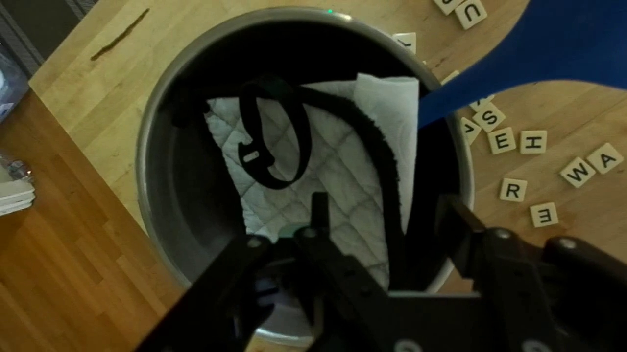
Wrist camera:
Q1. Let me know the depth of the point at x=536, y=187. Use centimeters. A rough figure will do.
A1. 30

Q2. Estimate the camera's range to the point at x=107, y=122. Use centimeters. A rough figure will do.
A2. 37

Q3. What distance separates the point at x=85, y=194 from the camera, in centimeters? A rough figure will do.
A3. 153

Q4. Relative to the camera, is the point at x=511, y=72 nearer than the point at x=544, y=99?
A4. Yes.

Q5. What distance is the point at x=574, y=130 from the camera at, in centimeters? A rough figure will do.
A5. 28

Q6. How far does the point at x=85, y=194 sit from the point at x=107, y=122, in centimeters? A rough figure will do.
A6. 140

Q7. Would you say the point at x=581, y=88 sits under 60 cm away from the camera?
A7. Yes.

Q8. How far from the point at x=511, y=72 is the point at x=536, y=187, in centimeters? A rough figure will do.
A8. 18

